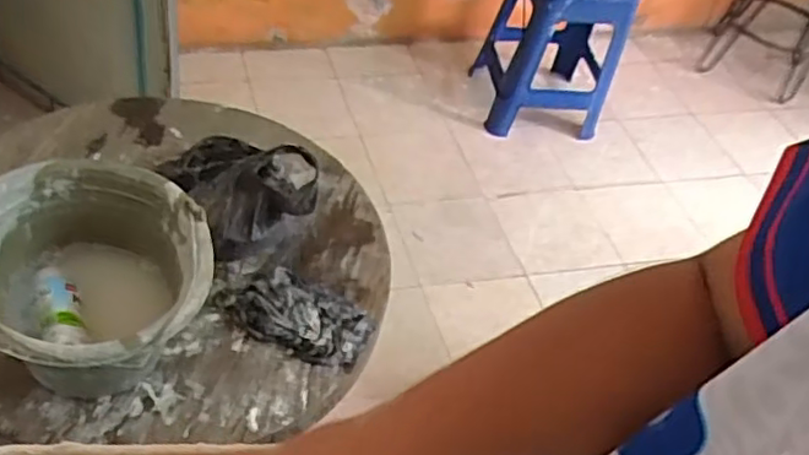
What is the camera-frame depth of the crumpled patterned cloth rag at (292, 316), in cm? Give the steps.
Edge pixels: (217, 276), (365, 348)
Physical size across the view ≈ 19.5 cm
Size in the image = sqrt((365 - 217)^2 + (348 - 276)^2) = 165 px
Focal length ≈ 730 px
Distance from the camera = focal length * physical size / size in the image = 730 * 19.5 / 165 = 86.3 cm
